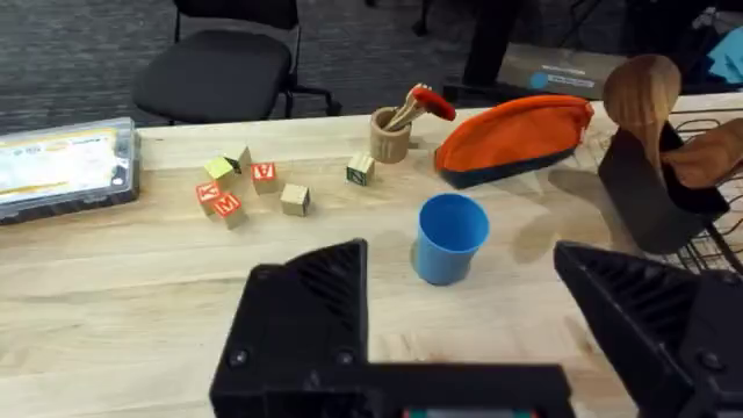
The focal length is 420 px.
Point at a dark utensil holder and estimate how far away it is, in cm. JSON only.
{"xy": [669, 213], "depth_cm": 45.9}
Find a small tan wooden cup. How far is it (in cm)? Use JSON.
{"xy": [388, 143], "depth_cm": 59.5}
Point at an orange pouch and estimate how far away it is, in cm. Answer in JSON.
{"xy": [523, 135], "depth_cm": 58.6}
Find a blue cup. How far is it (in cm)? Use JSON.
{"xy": [453, 218], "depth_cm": 49.5}
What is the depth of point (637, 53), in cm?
223.5
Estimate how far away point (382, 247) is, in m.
0.548
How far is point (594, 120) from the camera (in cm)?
69.2
